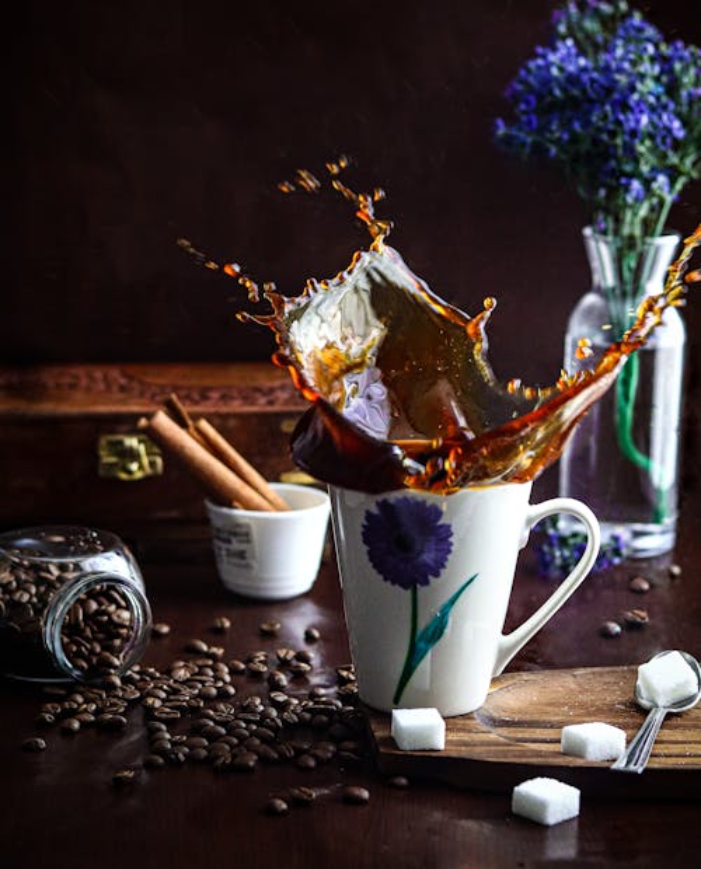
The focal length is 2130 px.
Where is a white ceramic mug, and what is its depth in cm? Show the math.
Pixel: (440, 587)
Opposite edges: (359, 691), (525, 484)
Span in pixels = √((525 − 359)² + (691 − 484)²) = 265 px
Real span ≈ 11.4 cm
Depth = focal length × real span ÷ span in pixels = 2130 × 11.4 ÷ 265 = 91.6 cm
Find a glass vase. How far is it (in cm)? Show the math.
Pixel: (633, 404)
Opposite edges: (616, 238), (633, 555)
Span in pixels = √((633 − 616)² + (555 − 238)²) = 317 px
Real span ≈ 17.7 cm
Depth = focal length × real span ÷ span in pixels = 2130 × 17.7 ÷ 317 = 118.9 cm
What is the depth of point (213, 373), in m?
1.301
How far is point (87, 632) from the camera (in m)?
0.991
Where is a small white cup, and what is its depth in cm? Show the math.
Pixel: (271, 544)
Opposite edges: (219, 572), (330, 510)
Span in pixels = √((330 − 219)² + (572 − 510)²) = 127 px
Real span ≈ 6.7 cm
Depth = focal length × real span ÷ span in pixels = 2130 × 6.7 ÷ 127 = 112.4 cm
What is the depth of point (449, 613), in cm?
90.8
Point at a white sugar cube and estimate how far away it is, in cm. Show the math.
Pixel: (546, 801)
Opposite edges: (512, 798), (578, 803)
Span in pixels = √((578 − 512)² + (803 − 798)²) = 66 px
Real span ≈ 2.7 cm
Depth = focal length × real span ÷ span in pixels = 2130 × 2.7 ÷ 66 = 87.1 cm
